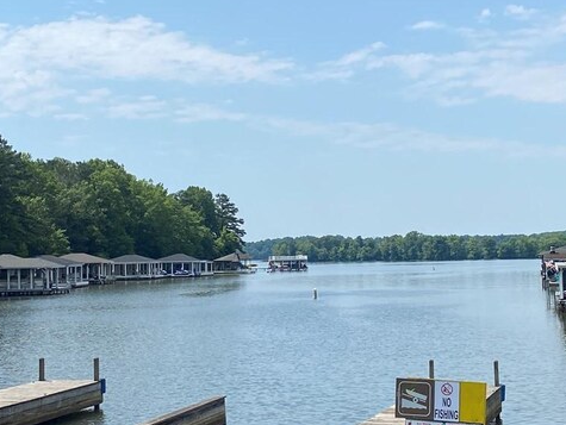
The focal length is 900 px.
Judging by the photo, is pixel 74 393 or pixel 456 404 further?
pixel 74 393

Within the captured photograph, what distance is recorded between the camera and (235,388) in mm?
31139

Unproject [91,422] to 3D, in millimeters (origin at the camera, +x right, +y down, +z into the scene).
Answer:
(-5287, 5786, 25065)

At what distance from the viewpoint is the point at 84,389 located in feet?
84.6

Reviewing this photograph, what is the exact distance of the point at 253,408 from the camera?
26780mm

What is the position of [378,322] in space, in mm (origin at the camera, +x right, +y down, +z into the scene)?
(6250, 7185, 58869)

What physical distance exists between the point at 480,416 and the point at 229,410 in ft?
58.9

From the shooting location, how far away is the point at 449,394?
9.63 meters

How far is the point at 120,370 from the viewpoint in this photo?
3626cm

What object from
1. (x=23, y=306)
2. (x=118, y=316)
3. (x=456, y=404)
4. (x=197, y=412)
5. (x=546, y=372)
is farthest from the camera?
(x=23, y=306)

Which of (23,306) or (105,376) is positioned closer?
(105,376)

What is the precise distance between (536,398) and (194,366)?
15659mm

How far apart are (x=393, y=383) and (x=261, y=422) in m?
7.46

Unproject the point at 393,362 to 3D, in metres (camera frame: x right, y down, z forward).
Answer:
(4.55, 6.17, 36.89)

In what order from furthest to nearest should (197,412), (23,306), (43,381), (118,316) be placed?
(23,306) > (118,316) > (43,381) > (197,412)

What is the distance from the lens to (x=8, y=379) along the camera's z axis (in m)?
33.3

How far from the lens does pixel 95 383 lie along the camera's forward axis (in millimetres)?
26510

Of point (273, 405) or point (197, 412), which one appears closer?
point (197, 412)

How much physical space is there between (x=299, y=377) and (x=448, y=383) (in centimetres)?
2397

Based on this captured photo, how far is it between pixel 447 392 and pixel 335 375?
2431cm

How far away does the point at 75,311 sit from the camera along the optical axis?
71.2 metres

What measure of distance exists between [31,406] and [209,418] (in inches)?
182

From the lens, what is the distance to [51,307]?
7606 cm
